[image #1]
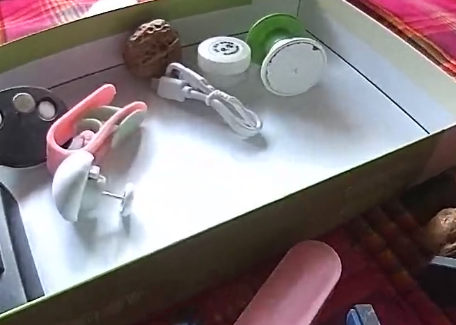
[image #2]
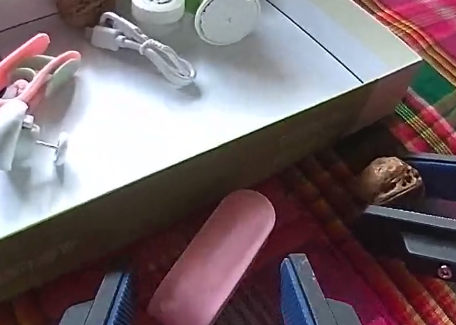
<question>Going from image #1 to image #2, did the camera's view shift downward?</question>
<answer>Yes</answer>
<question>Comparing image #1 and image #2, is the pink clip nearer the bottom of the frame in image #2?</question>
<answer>No</answer>
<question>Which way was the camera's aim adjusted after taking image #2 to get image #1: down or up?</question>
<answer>Up</answer>
